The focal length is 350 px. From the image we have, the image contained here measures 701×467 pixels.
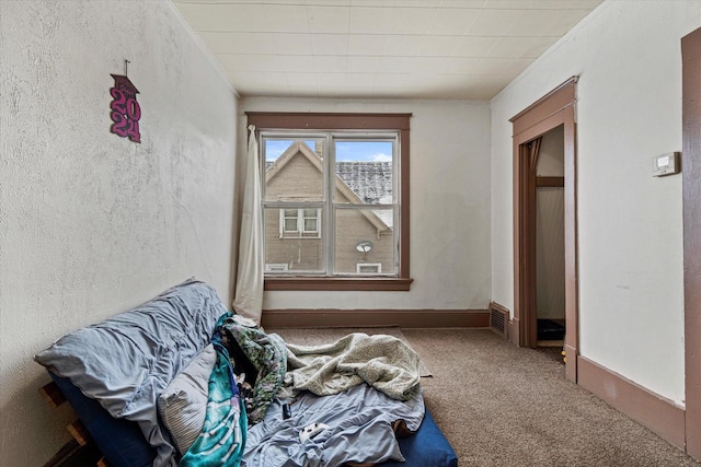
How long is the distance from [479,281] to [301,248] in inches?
78.7

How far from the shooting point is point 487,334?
360cm

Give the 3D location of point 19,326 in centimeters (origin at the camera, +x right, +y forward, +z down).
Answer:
(-110, 115, 31)

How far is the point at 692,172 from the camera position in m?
1.63

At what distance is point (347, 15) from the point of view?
2.32 m

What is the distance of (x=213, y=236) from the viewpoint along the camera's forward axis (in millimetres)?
2961

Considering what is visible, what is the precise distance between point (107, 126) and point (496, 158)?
136 inches

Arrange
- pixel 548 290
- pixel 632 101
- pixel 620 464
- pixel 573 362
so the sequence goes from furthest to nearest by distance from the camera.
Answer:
pixel 548 290, pixel 573 362, pixel 632 101, pixel 620 464

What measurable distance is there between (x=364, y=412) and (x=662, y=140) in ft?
6.71

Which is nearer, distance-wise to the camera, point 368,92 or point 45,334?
point 45,334

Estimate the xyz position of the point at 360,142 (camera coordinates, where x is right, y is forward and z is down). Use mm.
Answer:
(118, 3924, -1027)

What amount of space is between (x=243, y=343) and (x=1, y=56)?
1.48 m

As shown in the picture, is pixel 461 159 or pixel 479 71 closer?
pixel 479 71

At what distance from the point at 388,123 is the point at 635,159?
7.61ft

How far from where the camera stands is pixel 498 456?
1654 mm

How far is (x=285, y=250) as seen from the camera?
388cm

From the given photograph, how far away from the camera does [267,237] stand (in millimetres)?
3875

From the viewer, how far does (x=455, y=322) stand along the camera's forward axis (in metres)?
3.79

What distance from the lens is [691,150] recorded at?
1.64 m

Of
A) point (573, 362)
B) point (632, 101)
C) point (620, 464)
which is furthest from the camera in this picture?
point (573, 362)

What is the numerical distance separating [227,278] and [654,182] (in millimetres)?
3325

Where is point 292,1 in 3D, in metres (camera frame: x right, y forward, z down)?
(-0.36, 2.16, -1.44)

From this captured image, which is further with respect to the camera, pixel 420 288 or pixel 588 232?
pixel 420 288
